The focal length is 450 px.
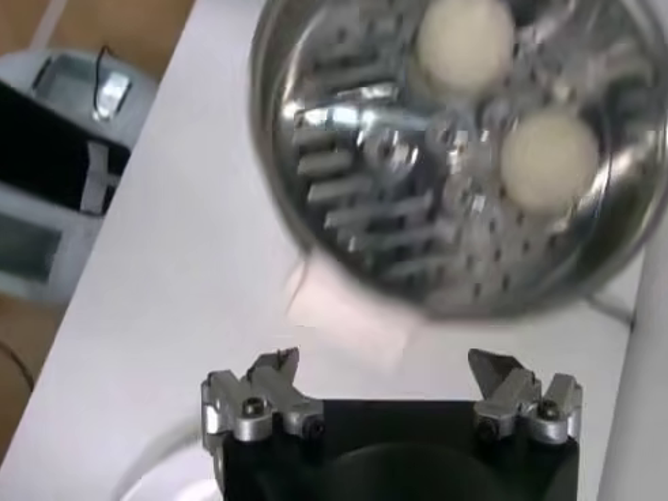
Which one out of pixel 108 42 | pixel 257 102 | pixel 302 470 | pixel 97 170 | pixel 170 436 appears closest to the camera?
pixel 302 470

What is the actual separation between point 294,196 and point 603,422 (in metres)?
0.427

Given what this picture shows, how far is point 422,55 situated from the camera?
0.356 m

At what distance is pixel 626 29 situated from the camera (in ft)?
0.995

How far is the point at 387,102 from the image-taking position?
0.362m

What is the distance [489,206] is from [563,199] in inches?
2.20

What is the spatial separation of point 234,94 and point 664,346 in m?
0.547

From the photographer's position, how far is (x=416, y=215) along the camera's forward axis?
0.352 metres

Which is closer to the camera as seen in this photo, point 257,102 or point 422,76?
point 257,102

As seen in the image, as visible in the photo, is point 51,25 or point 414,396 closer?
point 414,396

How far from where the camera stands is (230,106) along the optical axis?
1.679 feet

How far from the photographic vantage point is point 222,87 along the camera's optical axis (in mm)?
515

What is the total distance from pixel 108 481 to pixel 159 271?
210 mm

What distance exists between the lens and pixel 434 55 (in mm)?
345

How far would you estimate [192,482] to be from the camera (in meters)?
0.443

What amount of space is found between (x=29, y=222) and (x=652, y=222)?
1.099 metres

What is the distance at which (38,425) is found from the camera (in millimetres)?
453

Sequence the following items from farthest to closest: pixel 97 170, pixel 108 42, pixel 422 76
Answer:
pixel 108 42, pixel 97 170, pixel 422 76

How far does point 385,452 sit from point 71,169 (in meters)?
0.997

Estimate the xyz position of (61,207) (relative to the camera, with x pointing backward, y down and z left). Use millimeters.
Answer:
(-968, -90, 567)

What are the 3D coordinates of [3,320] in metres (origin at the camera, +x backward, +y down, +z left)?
(-1.157, 0.174, 0.819)

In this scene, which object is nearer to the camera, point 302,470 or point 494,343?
point 302,470

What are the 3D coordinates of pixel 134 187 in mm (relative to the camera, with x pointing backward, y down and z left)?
(-493, -68, 214)
